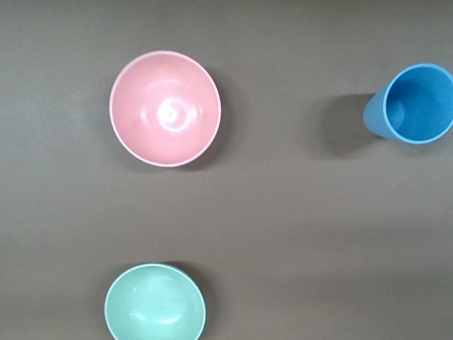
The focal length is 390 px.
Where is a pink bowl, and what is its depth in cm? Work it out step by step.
Pixel: (163, 99)
Edge pixels: (165, 51), (165, 166)
Size in the image = 166 - 51 = 115 px
Physical size ~ 13.6 cm
Depth = focal length * physical size / size in the image = 390 * 13.6 / 115 = 46.1 cm
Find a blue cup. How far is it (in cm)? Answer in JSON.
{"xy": [413, 111], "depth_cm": 49.0}
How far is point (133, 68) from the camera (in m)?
0.460
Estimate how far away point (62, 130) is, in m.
0.521
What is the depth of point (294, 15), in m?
0.491
